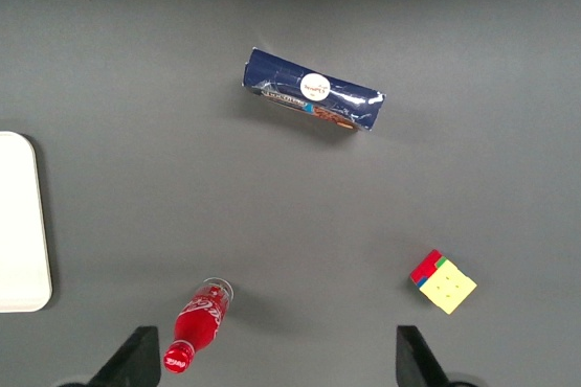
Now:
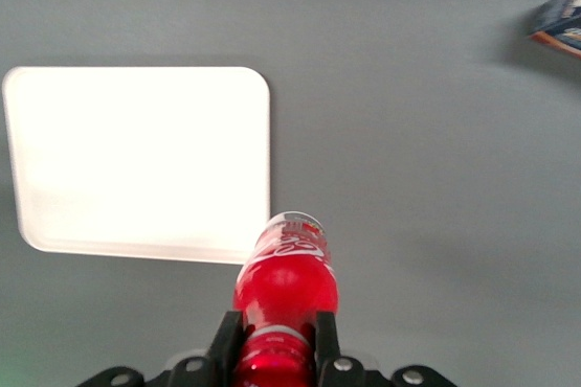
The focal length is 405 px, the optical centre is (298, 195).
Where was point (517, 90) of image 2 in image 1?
[252, 138]
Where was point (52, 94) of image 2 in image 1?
out of view
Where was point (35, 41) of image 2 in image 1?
out of view
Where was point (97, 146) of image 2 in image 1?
out of view
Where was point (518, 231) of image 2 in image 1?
[273, 260]
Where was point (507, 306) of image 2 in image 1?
[274, 328]
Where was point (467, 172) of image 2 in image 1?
[220, 211]
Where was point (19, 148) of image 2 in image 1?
out of view
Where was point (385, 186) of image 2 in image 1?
[151, 229]
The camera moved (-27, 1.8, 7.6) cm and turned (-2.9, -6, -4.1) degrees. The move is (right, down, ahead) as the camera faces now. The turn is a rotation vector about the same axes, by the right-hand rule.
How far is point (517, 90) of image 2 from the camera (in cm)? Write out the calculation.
In image 1: (252, 138)
Lens distortion: small
With the camera's turn undone = (252, 138) rotated by (2.9, 6, 4.1) degrees = (299, 116)
Disparity in x = 299 - 517 = -218 px
Pixels from centre = 299 - 298 = 1 px
Depth = (focal length · move right - pixels from centre · move ahead) / disparity = (405 · (-27) - 1 · 7.6) / (-218) = (-10935 - 7.6) / (-218) = -10942.6 / (-218) = 50.2 cm
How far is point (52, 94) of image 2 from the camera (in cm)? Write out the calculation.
In image 1: out of view, so can't triangulate
Estimated depth ≈ 56.1 cm
